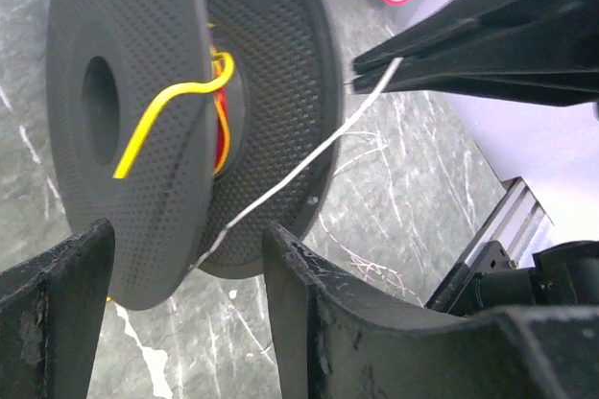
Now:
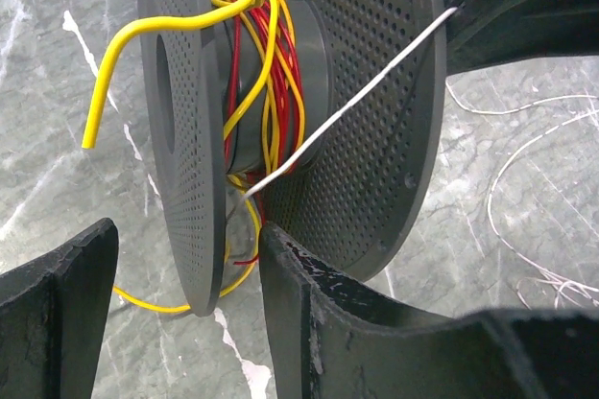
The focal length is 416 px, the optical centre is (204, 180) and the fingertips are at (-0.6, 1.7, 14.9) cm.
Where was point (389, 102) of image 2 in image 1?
[299, 142]
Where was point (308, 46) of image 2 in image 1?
[232, 87]
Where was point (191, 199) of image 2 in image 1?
[153, 212]
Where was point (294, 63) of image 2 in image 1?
[223, 100]
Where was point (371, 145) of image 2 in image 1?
[279, 170]
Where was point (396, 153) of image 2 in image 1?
[302, 180]
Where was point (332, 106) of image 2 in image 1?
[247, 134]
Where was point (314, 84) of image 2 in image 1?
[235, 115]
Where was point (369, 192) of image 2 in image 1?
[275, 205]
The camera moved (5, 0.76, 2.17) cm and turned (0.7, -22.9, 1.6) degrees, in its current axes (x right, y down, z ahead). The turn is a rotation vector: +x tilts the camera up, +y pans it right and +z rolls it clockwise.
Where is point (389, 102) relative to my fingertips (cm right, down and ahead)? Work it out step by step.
In image 1: (299, 142)
Lens distortion: small
Without the rotation = (299, 142) rotated by (-0.7, 22.9, -1.6) degrees = (502, 134)
Parallax in x = 502 - 389 = 113 px
Pixels from centre = 502 - 204 = 298 px
Depth = (focal length * move right - pixels from centre * move ahead) / parallax = (416 * 5 - 298 * 2.17) / 113 = (2080 - 646.66) / 113 = 1433.34 / 113 = 12.7 cm
Right of the camera = (x - centre x) * depth / focal length = (389 - 204) * 12.7 / 416 = 5.6 cm
Down from the camera = (y - centre y) * depth / focal length = (102 - 180) * 12.7 / 416 = -2.4 cm
From the fingertips = (right, down, depth) - fingertips = (5.6, -2.4, 12.7) - (-0.6, 1.7, 14.9) = (6.2, -4.1, -2.2) cm
Between the fingers? no
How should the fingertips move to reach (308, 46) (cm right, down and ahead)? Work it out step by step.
In image 1: (232, 87)
Lens distortion: small
Without the rotation = (232, 87) rotated by (-0.7, 22.9, -1.6) degrees = (410, 79)
Parallax in x = 410 - 308 = 102 px
Pixels from centre = 410 - 204 = 206 px
Depth = (focal length * move right - pixels from centre * move ahead) / parallax = (416 * 5 - 206 * 2.17) / 102 = (2080 - 447.02) / 102 = 1632.98 / 102 = 16.0 cm
Right of the camera = (x - centre x) * depth / focal length = (308 - 204) * 16.0 / 416 = 4.0 cm
Down from the camera = (y - centre y) * depth / focal length = (46 - 180) * 16.0 / 416 = -5.2 cm
From the fingertips = (right, down, depth) - fingertips = (4.0, -5.2, 16.0) - (-0.6, 1.7, 14.9) = (4.6, -6.9, 1.1) cm
Between the fingers? no
